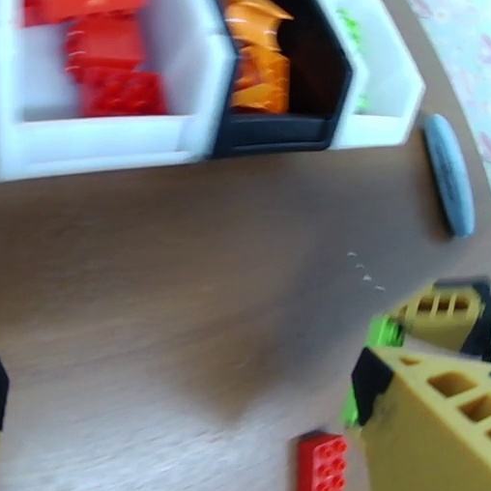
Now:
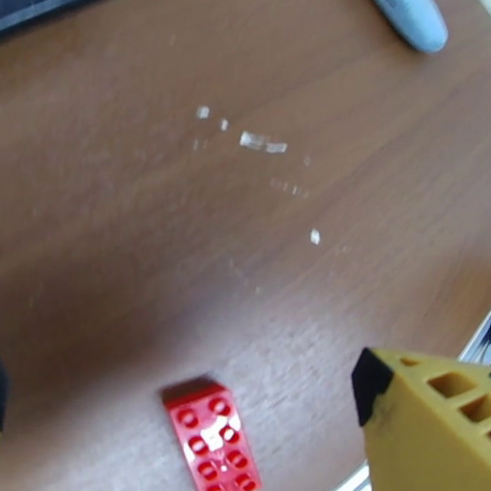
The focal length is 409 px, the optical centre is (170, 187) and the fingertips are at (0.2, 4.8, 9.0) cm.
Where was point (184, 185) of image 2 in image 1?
[335, 301]
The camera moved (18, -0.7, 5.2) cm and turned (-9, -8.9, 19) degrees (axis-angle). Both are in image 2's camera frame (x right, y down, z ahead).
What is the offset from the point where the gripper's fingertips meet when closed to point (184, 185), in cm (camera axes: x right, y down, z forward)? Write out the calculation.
In image 1: (335, 301)
Lens distortion: too large to triangulate
Estimated depth ≈ 22.0 cm
Right of the camera = (x - centre x) × depth / focal length = (184 - 170) × 22.0 / 409 = 0.8 cm
Down from the camera = (y - centre y) × depth / focal length = (185 - 187) × 22.0 / 409 = -0.1 cm
Offset = (right, down, depth) - fingertips = (0.8, -0.1, 22.0) - (0.2, 4.8, 9.0) = (0.6, -4.9, 13.0) cm
Between the fingers? no
